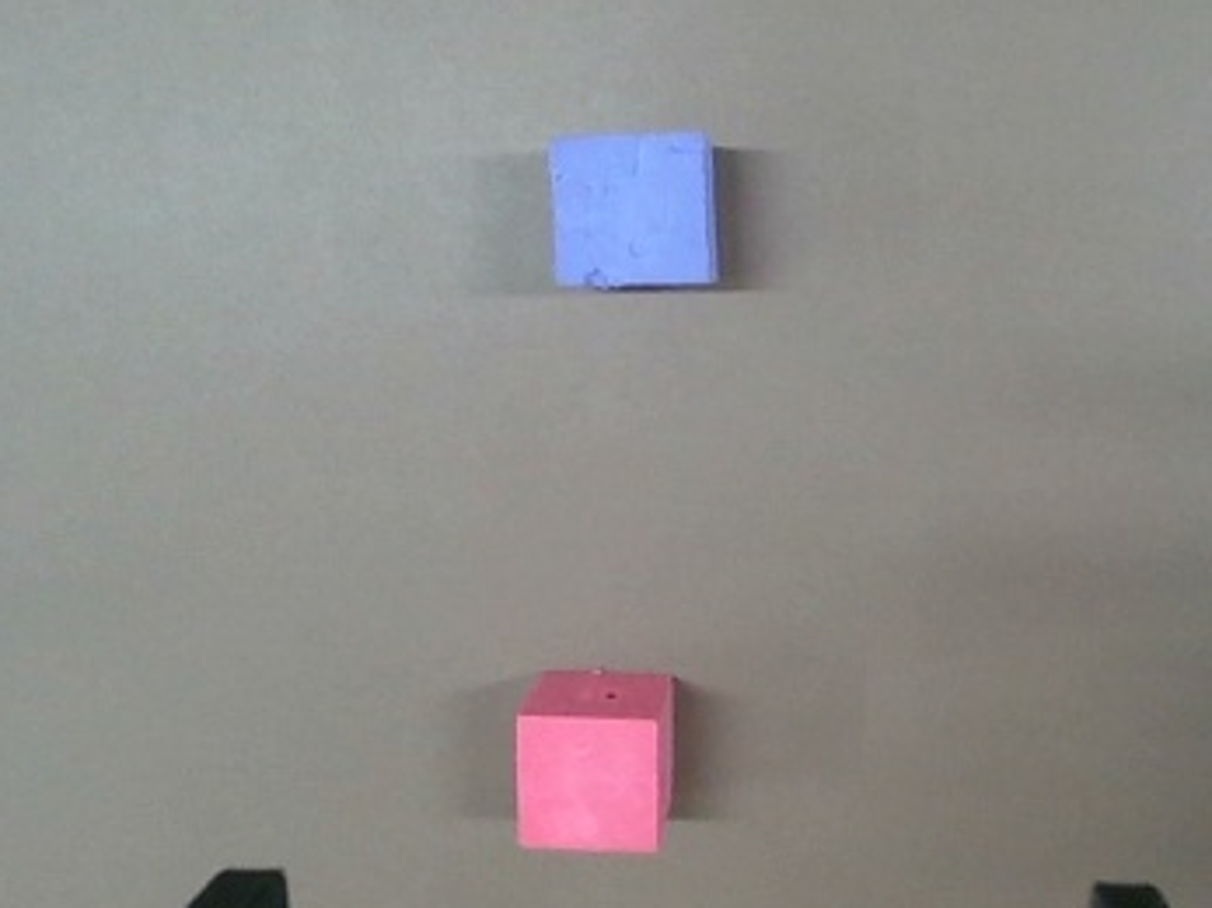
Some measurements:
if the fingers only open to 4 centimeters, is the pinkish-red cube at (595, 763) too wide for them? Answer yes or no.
Yes.
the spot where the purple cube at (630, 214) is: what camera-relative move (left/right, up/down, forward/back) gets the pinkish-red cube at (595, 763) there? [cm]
1.8 right; 22.4 up; 3.2 back
